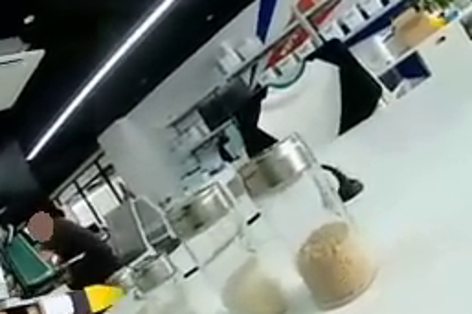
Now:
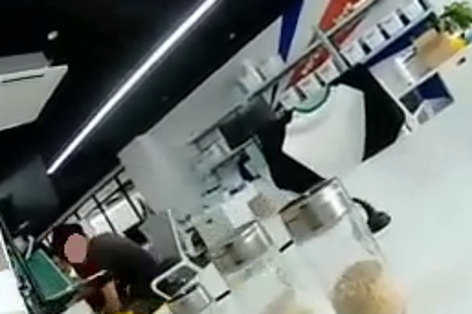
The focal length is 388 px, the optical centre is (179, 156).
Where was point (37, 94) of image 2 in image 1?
[14, 80]
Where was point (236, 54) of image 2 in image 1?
[214, 35]
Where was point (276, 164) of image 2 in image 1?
[251, 139]
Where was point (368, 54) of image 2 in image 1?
[347, 34]
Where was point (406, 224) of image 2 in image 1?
[379, 193]
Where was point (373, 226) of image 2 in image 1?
[345, 194]
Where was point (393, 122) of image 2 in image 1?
[370, 96]
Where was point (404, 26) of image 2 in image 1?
[384, 6]
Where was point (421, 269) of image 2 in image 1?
[394, 233]
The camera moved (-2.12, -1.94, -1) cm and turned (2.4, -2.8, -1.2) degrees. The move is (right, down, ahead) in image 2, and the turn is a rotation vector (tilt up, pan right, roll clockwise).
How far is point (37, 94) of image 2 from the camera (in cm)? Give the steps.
Same point in image 1: (14, 80)
Lens distortion: too large to triangulate
Estimated depth ≈ 341.3 cm
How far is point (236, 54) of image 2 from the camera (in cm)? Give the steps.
Same point in image 1: (214, 35)
Lens distortion: small
Without the rotation = (214, 35) rotated by (-2.4, 2.8, 1.2) degrees = (235, 53)
Disparity in x = 235 - 236 = -1 px, too small to triangulate
Estimated depth ≈ 582.9 cm
